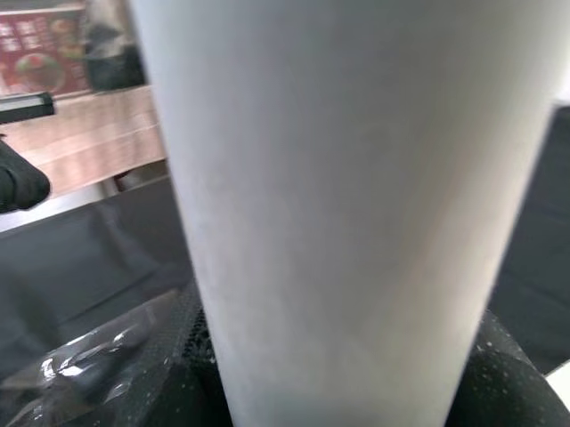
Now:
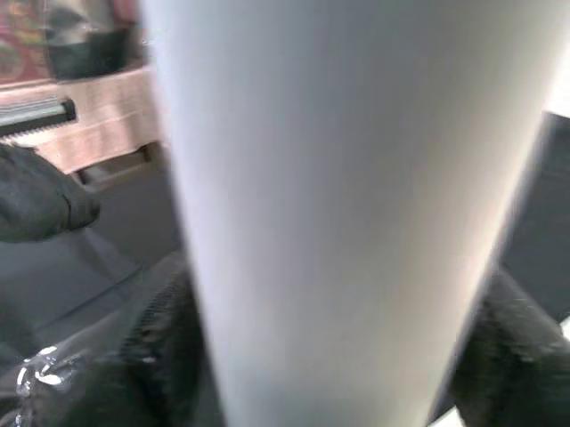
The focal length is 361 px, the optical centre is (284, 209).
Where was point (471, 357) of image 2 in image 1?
on the gripper
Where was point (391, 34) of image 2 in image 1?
out of view
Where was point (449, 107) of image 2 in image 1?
out of view
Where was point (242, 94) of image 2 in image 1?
out of view
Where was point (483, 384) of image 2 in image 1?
on the gripper
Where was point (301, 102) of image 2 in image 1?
out of view
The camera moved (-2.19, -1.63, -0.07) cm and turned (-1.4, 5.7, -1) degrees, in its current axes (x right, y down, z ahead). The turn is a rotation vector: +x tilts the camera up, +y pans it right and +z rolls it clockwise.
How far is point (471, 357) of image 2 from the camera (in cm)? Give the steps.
Same point in image 1: it moves with the camera, so can't triangulate
Depth by eye ≈ 6.5 cm
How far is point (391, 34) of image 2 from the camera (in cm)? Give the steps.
Same point in image 1: out of view, so can't triangulate
Depth by eye ≈ 3.5 cm
